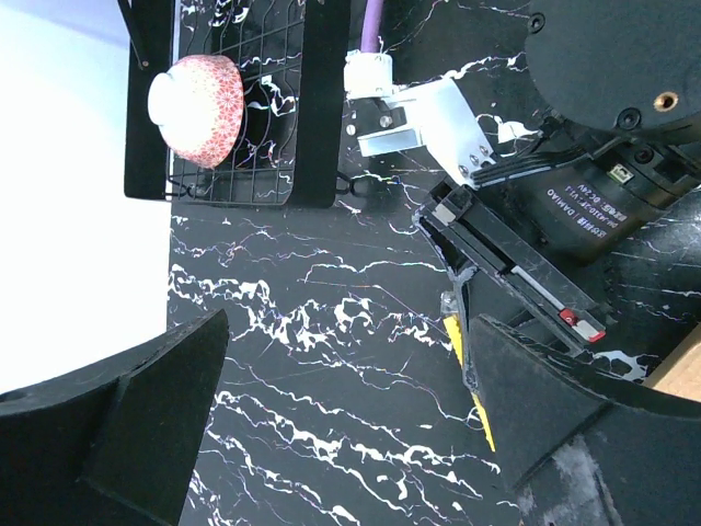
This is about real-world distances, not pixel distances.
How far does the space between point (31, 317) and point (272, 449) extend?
0.312 m

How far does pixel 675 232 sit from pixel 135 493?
0.266 meters

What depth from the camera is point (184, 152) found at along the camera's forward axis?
1.429 feet

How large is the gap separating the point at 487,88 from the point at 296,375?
11.90 inches

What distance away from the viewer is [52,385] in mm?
78

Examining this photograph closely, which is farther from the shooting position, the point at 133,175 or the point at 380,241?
the point at 133,175

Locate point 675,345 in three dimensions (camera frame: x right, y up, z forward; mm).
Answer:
(174, -42, 227)

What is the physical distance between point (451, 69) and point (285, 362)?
0.303 metres

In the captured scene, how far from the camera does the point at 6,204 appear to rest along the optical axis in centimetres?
45.0

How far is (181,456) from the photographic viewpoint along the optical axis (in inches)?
4.46

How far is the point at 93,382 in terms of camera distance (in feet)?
0.263

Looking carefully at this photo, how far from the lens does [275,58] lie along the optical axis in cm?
42.8

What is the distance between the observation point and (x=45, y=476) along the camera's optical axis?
0.066 m

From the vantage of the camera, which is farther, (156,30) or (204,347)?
(156,30)

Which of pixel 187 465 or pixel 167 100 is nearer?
pixel 187 465

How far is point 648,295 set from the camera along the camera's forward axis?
23.4 centimetres

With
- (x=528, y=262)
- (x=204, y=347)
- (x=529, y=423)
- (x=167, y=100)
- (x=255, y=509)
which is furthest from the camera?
(x=255, y=509)

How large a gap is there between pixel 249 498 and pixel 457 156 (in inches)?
17.79

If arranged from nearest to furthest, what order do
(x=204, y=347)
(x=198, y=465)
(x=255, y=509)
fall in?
1. (x=204, y=347)
2. (x=255, y=509)
3. (x=198, y=465)

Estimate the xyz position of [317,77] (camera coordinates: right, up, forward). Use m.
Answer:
(-0.026, 0.142, 0.318)

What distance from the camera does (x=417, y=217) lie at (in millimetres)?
206

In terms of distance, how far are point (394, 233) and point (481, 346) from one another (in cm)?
21.4

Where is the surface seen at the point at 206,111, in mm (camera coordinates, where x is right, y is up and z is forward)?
(-140, 149, 407)
